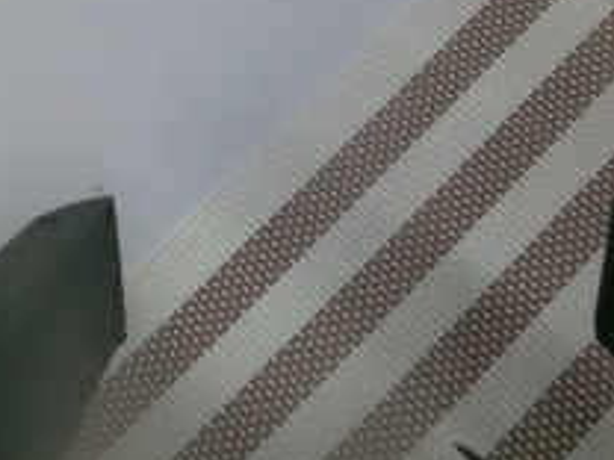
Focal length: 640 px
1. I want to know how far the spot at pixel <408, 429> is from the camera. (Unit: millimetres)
about 138 millimetres
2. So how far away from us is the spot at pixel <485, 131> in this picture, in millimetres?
about 148 millimetres
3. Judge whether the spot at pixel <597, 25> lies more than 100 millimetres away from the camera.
yes
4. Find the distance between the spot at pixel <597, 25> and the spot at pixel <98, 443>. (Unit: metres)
about 0.150 metres
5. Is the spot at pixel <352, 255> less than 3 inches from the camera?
no
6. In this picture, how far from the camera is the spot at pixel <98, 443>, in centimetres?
about 14.4 centimetres
